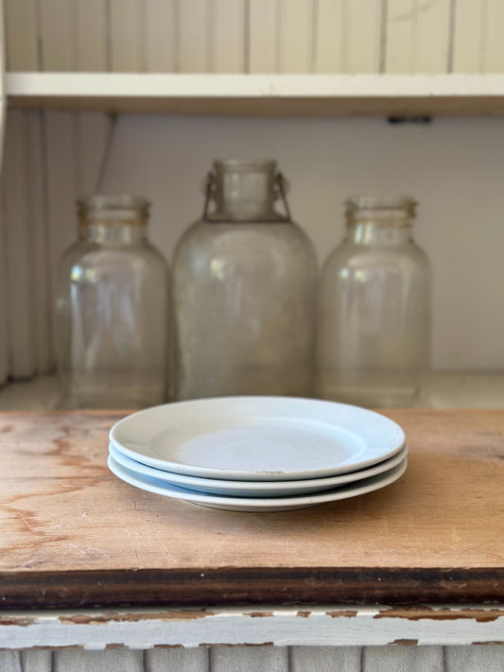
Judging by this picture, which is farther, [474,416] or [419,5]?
[419,5]

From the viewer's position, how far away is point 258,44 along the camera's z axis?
3.82 ft

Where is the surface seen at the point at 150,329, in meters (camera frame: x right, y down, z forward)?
(-0.16, -0.01, 1.11)

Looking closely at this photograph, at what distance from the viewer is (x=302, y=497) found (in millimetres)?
574

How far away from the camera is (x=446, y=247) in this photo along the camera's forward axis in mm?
1309

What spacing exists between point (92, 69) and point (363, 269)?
567mm

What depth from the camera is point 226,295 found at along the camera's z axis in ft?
3.48

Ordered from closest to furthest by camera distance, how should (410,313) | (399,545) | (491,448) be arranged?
(399,545) → (491,448) → (410,313)

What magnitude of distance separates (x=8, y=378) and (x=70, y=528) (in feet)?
2.39

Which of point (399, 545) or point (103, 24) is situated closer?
point (399, 545)

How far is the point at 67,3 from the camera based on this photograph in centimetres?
113

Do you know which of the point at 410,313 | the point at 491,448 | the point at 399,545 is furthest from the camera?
the point at 410,313

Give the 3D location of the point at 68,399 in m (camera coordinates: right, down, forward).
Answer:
(-0.29, 0.10, 1.09)

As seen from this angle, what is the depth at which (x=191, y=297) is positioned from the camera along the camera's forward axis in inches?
42.4

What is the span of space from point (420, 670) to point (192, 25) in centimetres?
103

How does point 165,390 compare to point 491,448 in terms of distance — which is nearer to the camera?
point 491,448

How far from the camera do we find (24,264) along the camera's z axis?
123 centimetres

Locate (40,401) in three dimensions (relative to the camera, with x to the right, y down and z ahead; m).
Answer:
(-0.34, 0.11, 1.11)

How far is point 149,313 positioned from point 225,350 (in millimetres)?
145

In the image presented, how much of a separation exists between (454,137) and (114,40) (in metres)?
0.63

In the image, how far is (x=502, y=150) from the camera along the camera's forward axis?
4.19ft

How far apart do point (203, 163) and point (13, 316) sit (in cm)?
45

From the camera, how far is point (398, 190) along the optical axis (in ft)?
4.23
